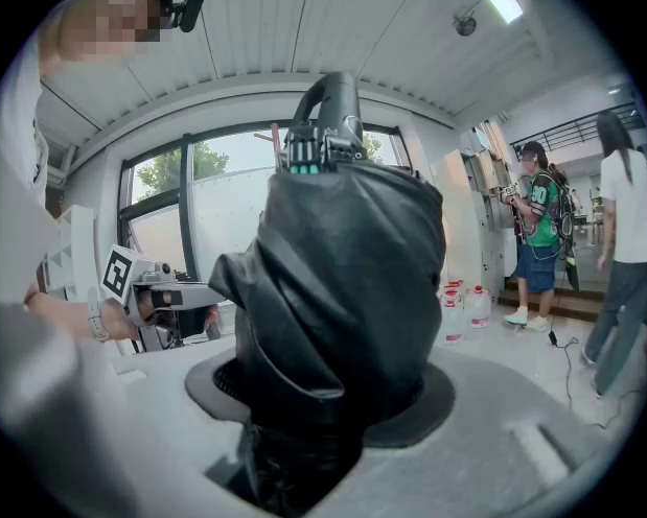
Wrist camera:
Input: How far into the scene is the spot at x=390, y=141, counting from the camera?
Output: 5.9 feet
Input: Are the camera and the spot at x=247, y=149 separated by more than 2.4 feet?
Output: Yes
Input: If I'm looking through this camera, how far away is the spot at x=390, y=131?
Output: 5.7 feet
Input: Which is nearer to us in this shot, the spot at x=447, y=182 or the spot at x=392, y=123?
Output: The spot at x=447, y=182
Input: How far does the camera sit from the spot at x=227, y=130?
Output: 4.0 feet
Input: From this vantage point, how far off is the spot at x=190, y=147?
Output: 3.7 feet
